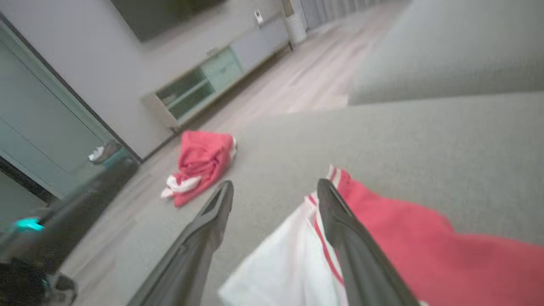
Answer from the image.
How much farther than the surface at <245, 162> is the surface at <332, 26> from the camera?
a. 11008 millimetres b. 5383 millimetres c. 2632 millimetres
c
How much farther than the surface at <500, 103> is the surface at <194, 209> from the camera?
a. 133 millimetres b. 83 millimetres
a
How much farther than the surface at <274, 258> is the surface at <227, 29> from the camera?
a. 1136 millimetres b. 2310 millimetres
b
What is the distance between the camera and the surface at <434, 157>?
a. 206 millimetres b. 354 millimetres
a
